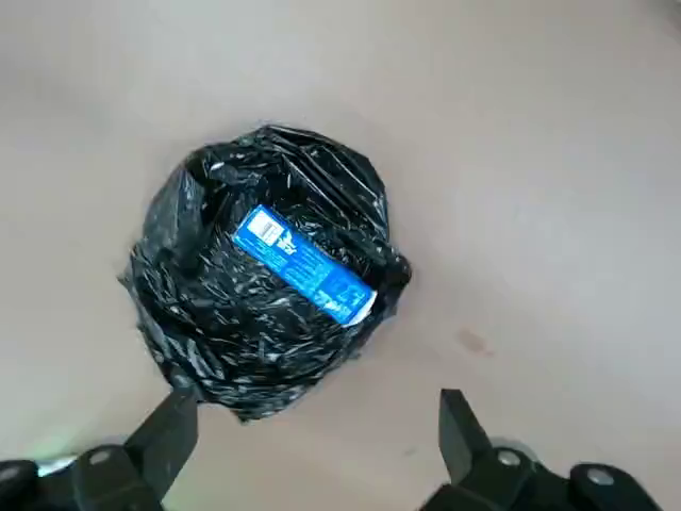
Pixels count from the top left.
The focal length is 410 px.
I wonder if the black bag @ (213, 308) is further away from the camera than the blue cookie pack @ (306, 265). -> yes
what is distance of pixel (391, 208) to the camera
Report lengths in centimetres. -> Maybe 53.9 cm.
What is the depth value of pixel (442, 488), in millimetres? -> 81 mm or so.
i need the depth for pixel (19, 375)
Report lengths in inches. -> Approximately 23.4 in.
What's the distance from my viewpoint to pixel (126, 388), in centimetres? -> 60.2 cm from the camera.
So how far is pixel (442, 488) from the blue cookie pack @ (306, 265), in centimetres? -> It comes to 41.4 cm.
